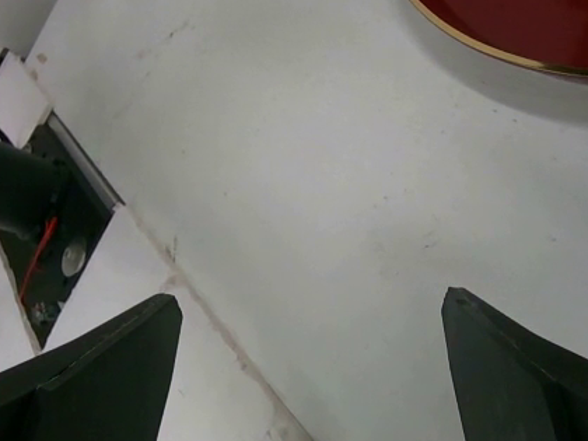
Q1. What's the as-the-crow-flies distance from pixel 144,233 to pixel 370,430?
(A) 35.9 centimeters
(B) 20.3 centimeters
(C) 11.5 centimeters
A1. (B)

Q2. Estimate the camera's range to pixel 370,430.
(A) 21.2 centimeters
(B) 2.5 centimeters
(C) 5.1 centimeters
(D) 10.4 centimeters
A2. (A)

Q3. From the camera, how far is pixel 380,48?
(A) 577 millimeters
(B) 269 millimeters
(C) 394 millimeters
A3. (B)

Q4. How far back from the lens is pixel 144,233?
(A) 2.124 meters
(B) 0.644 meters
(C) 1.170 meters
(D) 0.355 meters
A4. (D)

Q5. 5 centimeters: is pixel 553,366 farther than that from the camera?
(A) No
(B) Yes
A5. (B)

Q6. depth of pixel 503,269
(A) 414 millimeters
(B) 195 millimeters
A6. (B)

